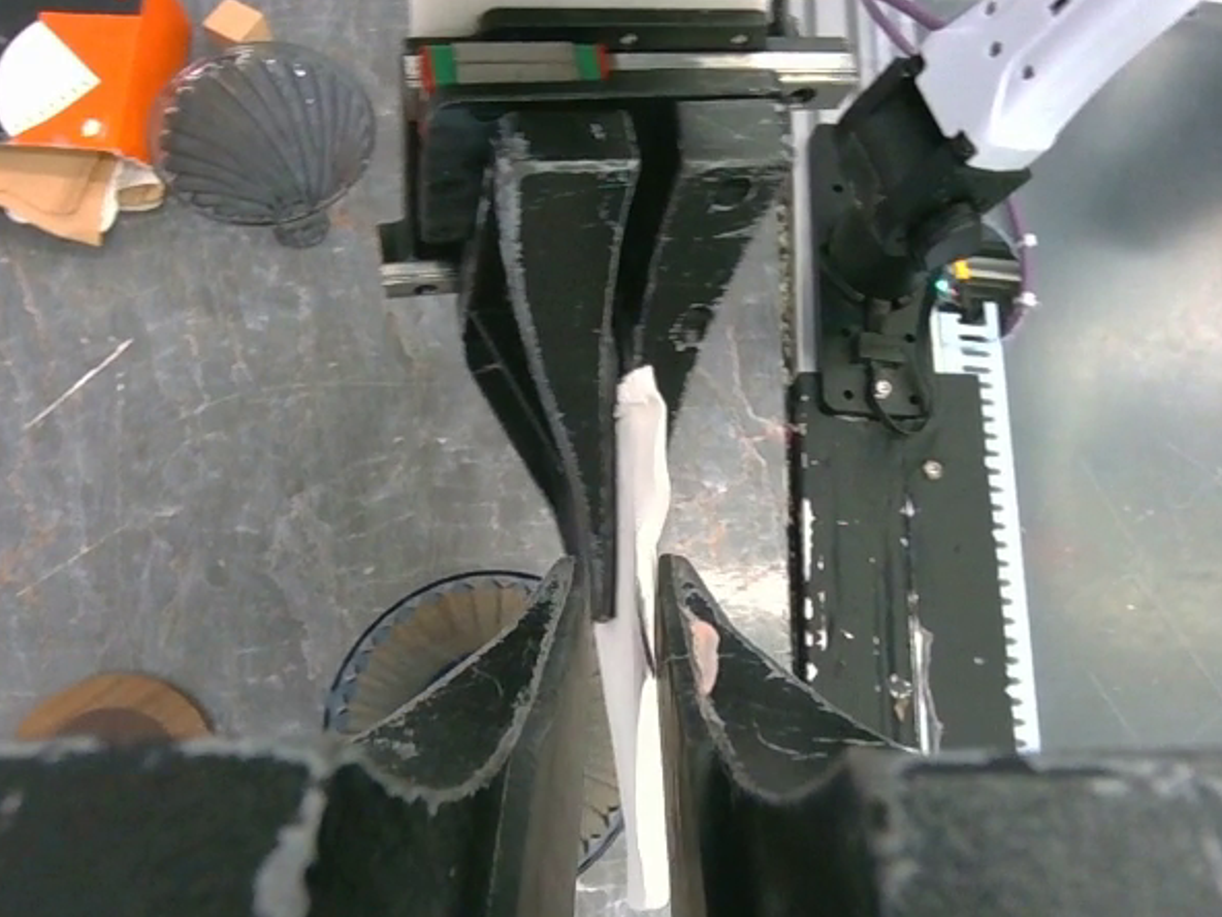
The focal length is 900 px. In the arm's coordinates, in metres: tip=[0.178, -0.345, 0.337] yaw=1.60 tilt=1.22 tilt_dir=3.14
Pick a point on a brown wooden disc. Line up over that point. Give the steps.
Brown wooden disc: pixel (116, 707)
Spot straight below the gripper: (573, 712)
Error right in the image ≈ -0.216 m
Error up in the image ≈ 0.001 m
Image right, in the arm's axes = (cos(yaw), sin(yaw)) = (cos(1.60), sin(1.60)) = (-0.029, 1.000)
Image up, in the arm's axes = (-sin(yaw), cos(yaw)) = (-1.000, -0.029)
Move = error right * image right + error up * image up = -0.216 * (-0.029, 1.000) + 0.001 * (-1.000, -0.029) = (0.005, -0.216) m
New position = tip + move = (0.178, -0.345) + (0.005, -0.216) = (0.183, -0.561) m
Distance to move = sqrt(0.005^2 + (-0.216)^2) = 0.216 m
Lined up before the move (within 0.02 m)? 0.216 >= 0.02, so no
